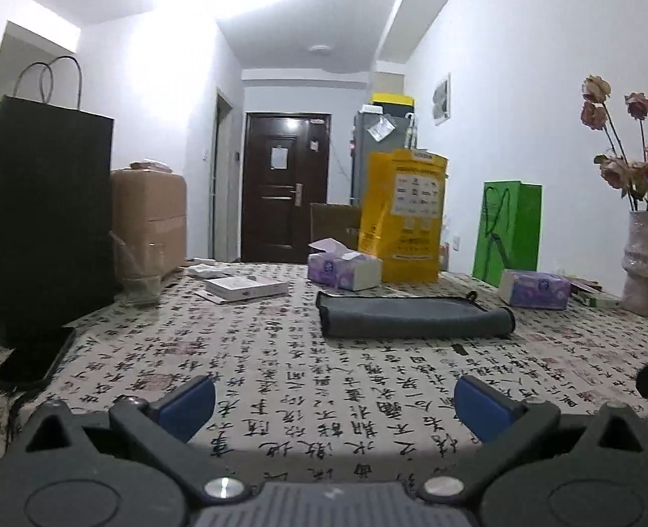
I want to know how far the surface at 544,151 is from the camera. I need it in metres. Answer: 1.243 m
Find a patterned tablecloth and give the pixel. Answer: 288,379
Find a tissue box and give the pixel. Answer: 344,270
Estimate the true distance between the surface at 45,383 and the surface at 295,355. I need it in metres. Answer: 0.282 m
